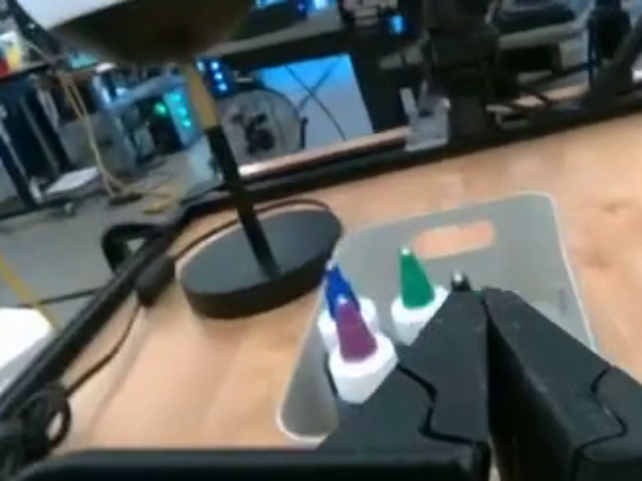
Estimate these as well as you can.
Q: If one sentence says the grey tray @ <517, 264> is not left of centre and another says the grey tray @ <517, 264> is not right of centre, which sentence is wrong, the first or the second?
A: The second
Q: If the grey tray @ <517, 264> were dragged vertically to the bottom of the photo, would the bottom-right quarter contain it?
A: Yes
